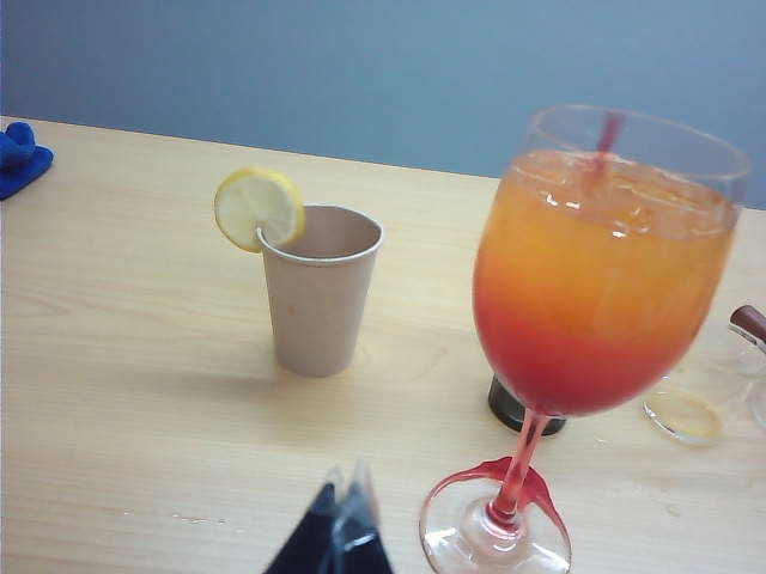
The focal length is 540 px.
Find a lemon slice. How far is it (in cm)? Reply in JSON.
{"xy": [256, 197], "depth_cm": 31.8}
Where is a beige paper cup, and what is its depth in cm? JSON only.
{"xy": [317, 275], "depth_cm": 30.1}
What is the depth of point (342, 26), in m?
0.622
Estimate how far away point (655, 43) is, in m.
0.617
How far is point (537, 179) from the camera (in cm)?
16.6
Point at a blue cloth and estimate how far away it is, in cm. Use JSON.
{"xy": [25, 160], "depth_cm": 53.2}
